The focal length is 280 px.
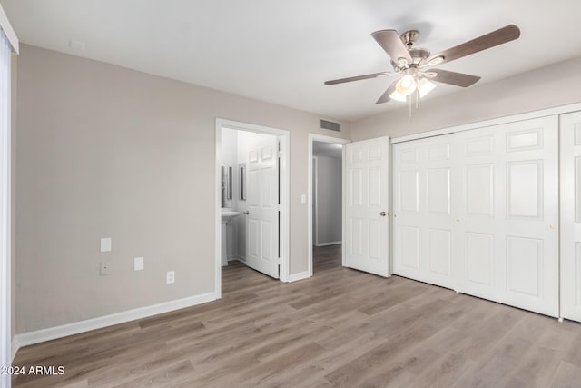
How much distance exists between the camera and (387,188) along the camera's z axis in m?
4.15

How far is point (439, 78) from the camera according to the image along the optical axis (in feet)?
7.45

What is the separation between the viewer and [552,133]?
109 inches

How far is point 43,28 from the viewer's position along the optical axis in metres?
2.12

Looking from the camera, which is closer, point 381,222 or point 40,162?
point 40,162

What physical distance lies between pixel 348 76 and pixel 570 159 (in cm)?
232

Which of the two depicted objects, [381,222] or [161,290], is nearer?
[161,290]

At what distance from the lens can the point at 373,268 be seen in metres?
4.29

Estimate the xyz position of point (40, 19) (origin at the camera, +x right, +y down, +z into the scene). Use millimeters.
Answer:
(-1833, -1277, 2020)

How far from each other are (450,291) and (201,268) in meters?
3.14

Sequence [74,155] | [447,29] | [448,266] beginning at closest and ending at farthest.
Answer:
[447,29] → [74,155] → [448,266]

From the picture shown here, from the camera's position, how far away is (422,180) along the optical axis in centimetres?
391

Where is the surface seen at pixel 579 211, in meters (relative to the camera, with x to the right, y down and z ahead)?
(2.76, 0.16, 2.63)

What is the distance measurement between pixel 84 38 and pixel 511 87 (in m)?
4.19

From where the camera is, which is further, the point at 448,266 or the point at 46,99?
the point at 448,266

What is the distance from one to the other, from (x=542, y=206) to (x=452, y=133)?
1.27 meters

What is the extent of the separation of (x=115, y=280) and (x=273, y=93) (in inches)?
106

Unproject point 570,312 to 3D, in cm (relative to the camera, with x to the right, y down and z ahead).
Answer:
(272, 115, 268)

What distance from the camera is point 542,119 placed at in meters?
2.83

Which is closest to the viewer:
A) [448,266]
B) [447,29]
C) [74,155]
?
[447,29]

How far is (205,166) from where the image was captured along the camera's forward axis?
10.7ft

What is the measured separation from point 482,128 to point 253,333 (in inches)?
133

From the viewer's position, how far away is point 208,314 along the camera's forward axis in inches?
114
